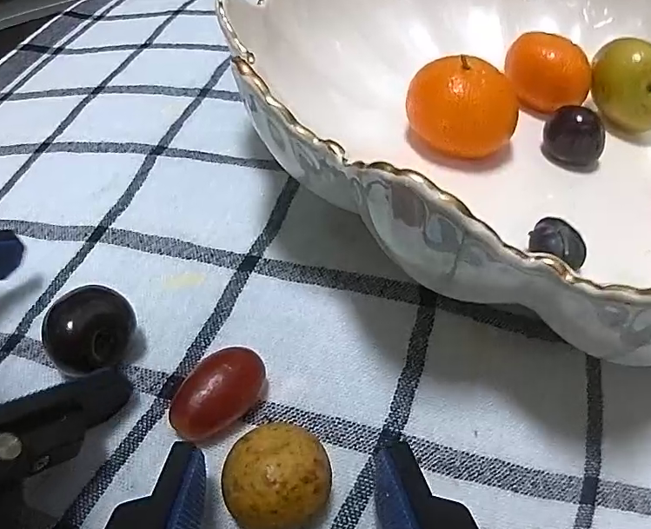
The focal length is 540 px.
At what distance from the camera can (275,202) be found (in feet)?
0.656

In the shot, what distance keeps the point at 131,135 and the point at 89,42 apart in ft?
0.422

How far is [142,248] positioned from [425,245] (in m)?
0.109

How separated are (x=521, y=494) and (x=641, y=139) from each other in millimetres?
200

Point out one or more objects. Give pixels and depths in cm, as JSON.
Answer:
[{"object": "red grape", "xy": [216, 393], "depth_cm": 13.2}, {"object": "dark plum", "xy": [89, 327], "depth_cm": 13.7}, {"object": "white scalloped bowl", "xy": [584, 287], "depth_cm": 10.0}, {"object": "yellow speckled fruit", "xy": [277, 479], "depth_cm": 10.9}]

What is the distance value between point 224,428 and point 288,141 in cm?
7.9

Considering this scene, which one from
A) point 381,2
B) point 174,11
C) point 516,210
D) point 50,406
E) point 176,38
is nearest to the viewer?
point 50,406

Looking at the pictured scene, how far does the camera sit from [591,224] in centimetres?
19.1

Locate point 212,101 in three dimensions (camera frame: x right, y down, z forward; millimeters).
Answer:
(-54, -81, 250)

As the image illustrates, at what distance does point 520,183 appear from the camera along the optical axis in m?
0.205

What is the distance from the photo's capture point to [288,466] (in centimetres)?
11.1

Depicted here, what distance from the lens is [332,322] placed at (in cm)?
16.5

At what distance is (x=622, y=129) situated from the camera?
0.237m

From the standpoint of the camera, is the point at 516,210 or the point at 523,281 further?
the point at 516,210

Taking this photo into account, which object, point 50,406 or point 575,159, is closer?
point 50,406

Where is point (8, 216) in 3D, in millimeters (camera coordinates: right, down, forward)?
(-130, -22, 193)

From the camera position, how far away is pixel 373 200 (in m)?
0.120

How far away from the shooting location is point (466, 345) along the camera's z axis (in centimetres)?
16.0
